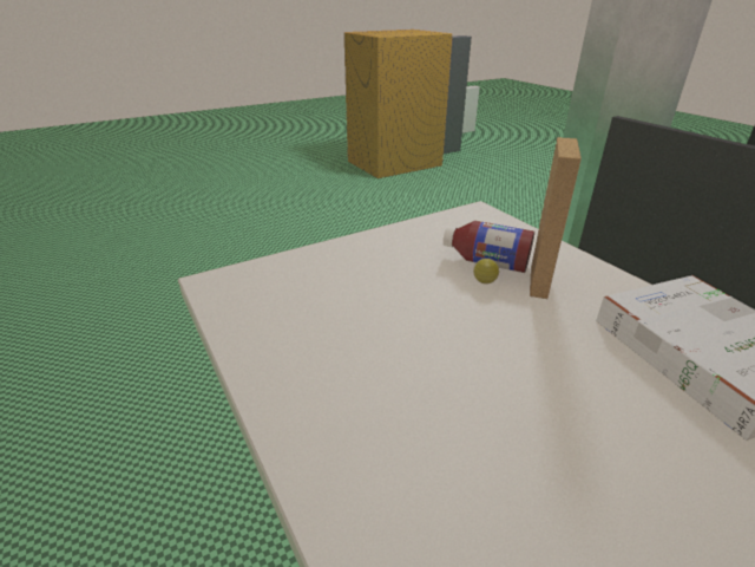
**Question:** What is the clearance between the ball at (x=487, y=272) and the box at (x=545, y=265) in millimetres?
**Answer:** 42 mm

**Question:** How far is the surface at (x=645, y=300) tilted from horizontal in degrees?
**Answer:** 0 degrees

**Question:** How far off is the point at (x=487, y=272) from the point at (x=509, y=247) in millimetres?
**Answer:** 50 mm

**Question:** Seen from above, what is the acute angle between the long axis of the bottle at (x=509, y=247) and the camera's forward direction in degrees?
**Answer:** 65 degrees

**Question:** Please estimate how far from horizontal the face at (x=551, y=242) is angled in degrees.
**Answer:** 90 degrees

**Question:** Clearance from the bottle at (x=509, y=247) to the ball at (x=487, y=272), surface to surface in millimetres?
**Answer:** 9 mm

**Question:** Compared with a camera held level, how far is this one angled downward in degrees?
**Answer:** 32 degrees

